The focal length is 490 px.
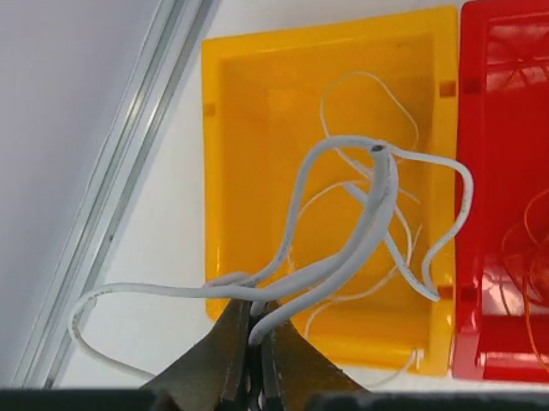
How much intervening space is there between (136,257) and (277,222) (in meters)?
0.117

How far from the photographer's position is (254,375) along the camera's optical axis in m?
0.091

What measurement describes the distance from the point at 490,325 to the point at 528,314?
2.0 centimetres

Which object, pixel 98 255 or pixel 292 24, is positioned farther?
pixel 98 255

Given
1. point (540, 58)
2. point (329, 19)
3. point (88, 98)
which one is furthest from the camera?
point (88, 98)

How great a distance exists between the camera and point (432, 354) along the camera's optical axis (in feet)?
0.766

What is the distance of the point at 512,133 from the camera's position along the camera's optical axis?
0.270 meters

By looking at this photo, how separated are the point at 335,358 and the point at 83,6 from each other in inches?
10.81

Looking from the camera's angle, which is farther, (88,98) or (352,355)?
(88,98)

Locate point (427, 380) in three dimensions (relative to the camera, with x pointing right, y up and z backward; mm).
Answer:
(93, -106, -289)

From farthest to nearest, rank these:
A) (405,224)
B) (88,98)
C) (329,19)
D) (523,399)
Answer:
(88,98) > (329,19) > (405,224) > (523,399)

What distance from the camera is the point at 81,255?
39.0cm

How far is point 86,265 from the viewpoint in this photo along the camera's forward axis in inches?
15.19

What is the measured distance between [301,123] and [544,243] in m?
0.153

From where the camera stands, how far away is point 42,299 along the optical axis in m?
0.416

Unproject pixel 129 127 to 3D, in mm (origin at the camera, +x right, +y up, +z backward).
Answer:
(-109, 59, -370)

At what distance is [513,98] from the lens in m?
0.267

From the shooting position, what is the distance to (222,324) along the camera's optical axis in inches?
4.39

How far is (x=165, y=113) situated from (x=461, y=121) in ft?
0.706

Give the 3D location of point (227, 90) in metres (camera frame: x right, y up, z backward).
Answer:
(-0.024, 0.059, -0.256)

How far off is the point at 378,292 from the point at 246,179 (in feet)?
0.346

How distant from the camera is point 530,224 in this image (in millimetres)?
267
